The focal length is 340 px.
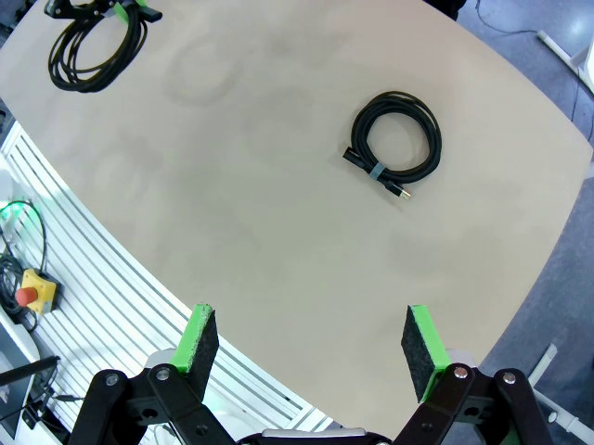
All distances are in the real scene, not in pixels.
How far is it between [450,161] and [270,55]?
0.297 m

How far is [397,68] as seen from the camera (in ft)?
1.419

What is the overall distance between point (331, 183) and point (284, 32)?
0.804 feet

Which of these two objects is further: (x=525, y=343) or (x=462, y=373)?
(x=525, y=343)

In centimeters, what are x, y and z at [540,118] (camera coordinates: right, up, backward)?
(38.0, 17.5, -41.3)

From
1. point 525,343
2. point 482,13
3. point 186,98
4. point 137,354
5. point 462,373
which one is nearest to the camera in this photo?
point 462,373

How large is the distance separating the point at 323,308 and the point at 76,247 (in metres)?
0.539

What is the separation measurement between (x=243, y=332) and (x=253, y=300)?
0.045 metres

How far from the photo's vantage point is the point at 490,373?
121.5 centimetres

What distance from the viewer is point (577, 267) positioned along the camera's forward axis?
1.199 m

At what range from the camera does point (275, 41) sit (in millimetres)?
448

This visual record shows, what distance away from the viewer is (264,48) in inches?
17.66

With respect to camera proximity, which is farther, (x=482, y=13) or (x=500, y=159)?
(x=482, y=13)

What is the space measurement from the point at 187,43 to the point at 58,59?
0.232 metres

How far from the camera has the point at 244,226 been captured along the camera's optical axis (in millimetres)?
434

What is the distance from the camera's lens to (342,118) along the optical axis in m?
0.434

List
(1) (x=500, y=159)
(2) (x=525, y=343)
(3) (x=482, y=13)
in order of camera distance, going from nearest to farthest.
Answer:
(1) (x=500, y=159), (2) (x=525, y=343), (3) (x=482, y=13)

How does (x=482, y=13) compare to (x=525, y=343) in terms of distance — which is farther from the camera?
(x=482, y=13)

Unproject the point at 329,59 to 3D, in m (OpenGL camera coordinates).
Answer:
(0.045, 0.242, -0.440)

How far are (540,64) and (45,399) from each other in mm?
2346

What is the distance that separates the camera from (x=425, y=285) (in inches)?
16.29

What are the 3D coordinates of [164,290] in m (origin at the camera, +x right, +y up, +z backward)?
(-0.247, -0.113, -0.584)

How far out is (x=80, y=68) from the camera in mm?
474
